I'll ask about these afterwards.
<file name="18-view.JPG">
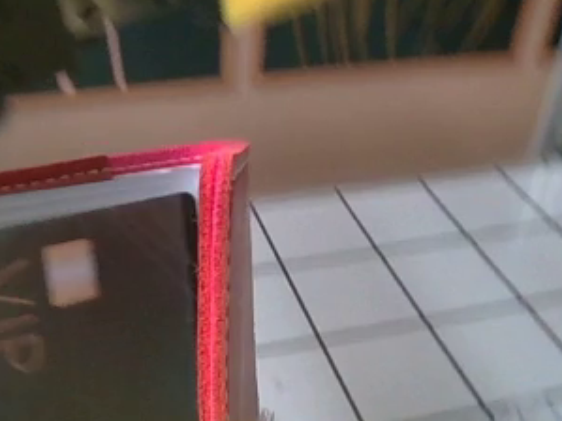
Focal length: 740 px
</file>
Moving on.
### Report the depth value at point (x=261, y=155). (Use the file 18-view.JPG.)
The image puts point (x=261, y=155) at a depth of 84.2cm.

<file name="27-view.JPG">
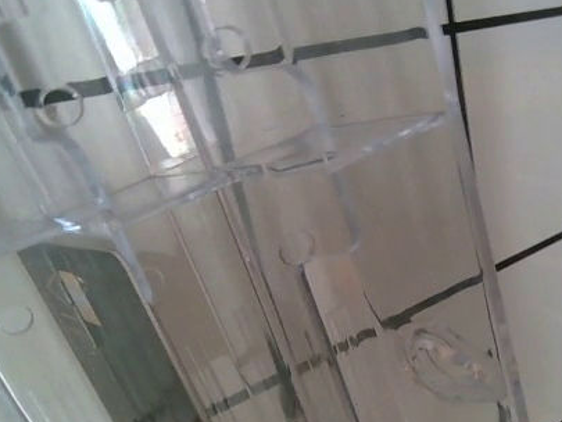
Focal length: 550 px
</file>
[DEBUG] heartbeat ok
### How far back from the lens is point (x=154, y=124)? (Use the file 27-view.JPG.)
The image puts point (x=154, y=124) at a depth of 15.6cm.

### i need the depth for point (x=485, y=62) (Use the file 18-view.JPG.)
Point (x=485, y=62) appears at a camera distance of 88.9cm.

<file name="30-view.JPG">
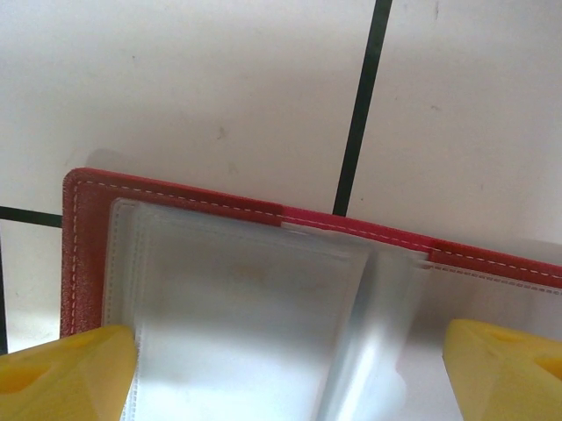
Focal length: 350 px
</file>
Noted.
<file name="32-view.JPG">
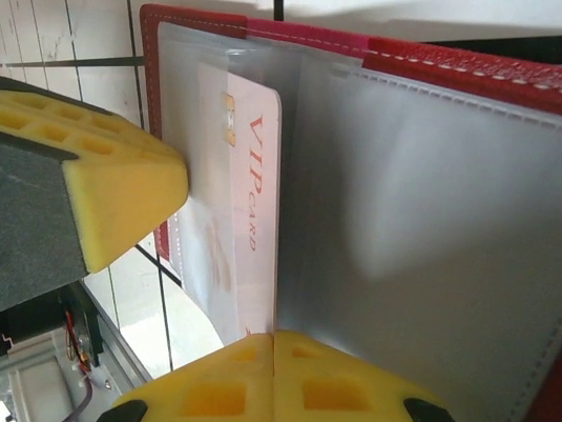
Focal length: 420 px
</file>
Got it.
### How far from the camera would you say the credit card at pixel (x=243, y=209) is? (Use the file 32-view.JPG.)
Seen from the camera, the credit card at pixel (x=243, y=209) lies at a depth of 9.5cm.

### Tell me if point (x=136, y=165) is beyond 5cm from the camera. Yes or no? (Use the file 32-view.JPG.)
yes

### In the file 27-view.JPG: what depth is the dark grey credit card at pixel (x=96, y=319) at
The estimated depth of the dark grey credit card at pixel (x=96, y=319) from the camera is 14.0cm.

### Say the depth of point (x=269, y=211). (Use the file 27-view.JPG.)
The camera is separated from point (x=269, y=211) by 17.5cm.

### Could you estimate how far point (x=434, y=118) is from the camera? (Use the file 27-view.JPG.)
Measured from the camera, point (x=434, y=118) is 20.4cm away.

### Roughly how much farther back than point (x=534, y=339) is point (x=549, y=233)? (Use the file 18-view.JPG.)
The distance from the camera to point (x=549, y=233) exceeds that to point (x=534, y=339) by 12.8cm.

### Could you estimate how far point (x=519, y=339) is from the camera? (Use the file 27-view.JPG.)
From the lens, point (x=519, y=339) is about 23.9cm away.

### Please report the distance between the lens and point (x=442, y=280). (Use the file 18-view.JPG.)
The range from the camera to point (x=442, y=280) is 72.0cm.

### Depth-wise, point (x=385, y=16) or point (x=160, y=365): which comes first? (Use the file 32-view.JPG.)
Of point (x=385, y=16) and point (x=160, y=365), the shallower in depth is point (x=385, y=16).

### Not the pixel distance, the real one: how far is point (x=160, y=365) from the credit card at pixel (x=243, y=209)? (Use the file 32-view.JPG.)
Going straight from point (x=160, y=365) to the credit card at pixel (x=243, y=209) covers 19.3cm.

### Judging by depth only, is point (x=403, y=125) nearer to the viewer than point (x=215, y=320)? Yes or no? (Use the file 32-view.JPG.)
yes

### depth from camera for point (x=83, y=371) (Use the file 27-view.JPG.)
Looking through the camera, point (x=83, y=371) is about 15.1cm away.

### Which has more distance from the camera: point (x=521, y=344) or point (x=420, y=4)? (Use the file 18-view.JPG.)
Given point (x=420, y=4) and point (x=521, y=344), the farther one from the lens is point (x=420, y=4).

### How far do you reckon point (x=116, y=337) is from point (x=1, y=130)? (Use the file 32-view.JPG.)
The distance separating point (x=116, y=337) and point (x=1, y=130) is roughly 26.9cm.

